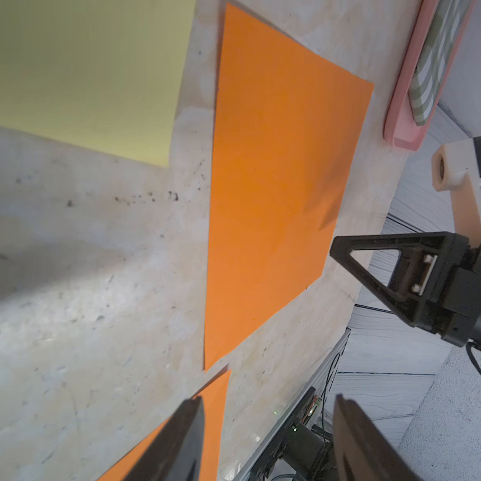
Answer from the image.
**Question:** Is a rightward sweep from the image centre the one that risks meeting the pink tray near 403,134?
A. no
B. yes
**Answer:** B

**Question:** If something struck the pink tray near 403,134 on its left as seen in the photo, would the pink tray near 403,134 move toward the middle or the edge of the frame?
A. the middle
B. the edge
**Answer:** B

